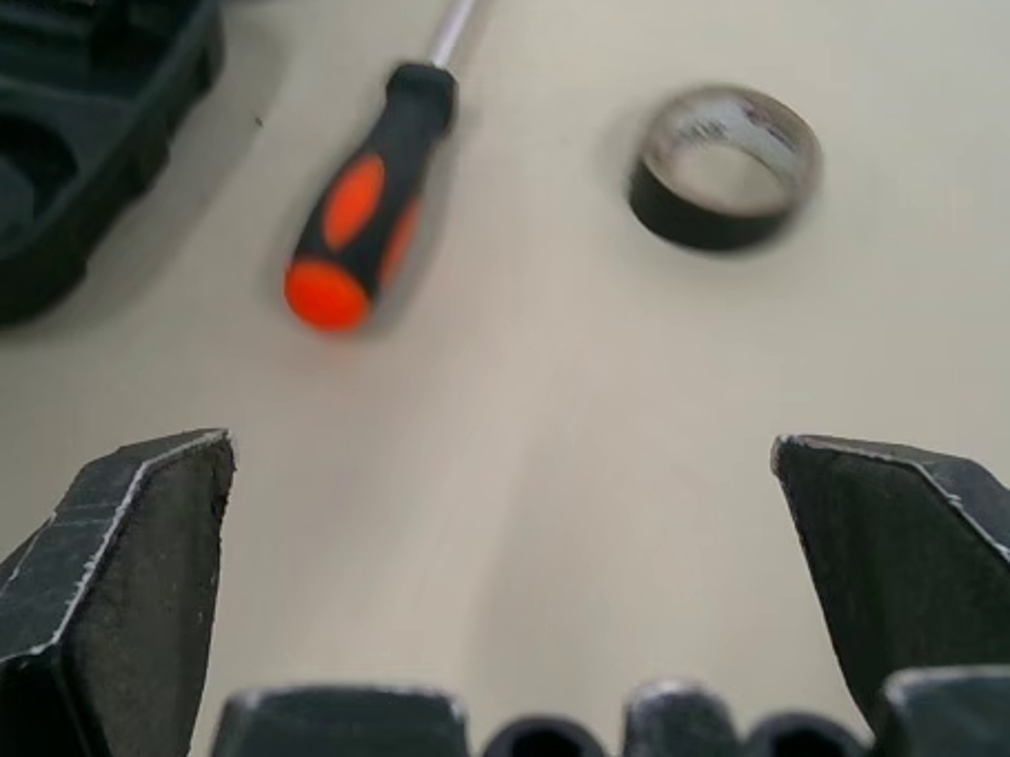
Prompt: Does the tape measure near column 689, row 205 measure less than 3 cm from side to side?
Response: No.

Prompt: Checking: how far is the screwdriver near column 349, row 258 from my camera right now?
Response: 21.2 cm.

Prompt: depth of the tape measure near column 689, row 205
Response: 24.1 cm.

